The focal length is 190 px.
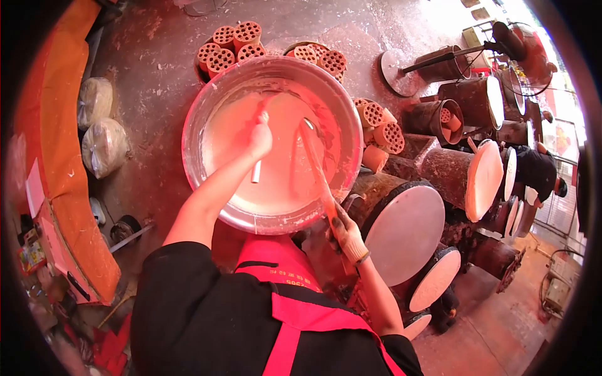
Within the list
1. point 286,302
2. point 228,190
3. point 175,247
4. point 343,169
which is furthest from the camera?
point 343,169

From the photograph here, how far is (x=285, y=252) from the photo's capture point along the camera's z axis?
1.843 ft

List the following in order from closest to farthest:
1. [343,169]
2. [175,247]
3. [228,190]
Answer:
[175,247] < [228,190] < [343,169]

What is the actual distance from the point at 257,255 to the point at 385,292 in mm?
360

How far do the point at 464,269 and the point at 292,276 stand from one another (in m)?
2.39

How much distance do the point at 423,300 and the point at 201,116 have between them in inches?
48.48

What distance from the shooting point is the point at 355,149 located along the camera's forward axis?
56.5 cm

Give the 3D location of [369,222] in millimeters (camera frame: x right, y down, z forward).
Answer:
(200, 91, 512)

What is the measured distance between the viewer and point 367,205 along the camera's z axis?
591 millimetres

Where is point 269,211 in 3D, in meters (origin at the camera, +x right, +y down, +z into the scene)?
(-0.104, 0.077, 0.688)

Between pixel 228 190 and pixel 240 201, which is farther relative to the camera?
pixel 240 201

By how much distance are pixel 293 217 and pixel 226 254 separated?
90.4 centimetres

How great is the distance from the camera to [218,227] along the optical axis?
1.18m

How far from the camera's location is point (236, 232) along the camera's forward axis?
4.051ft

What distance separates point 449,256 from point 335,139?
768 millimetres

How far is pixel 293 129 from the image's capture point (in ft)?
2.04

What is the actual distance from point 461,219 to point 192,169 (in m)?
2.22

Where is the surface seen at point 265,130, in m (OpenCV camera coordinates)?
(-0.086, -0.159, 0.488)

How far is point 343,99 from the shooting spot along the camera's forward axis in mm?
513

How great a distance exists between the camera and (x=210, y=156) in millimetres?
585

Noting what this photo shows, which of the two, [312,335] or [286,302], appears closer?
[312,335]

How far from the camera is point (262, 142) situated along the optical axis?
0.45 metres

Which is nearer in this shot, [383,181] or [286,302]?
[286,302]
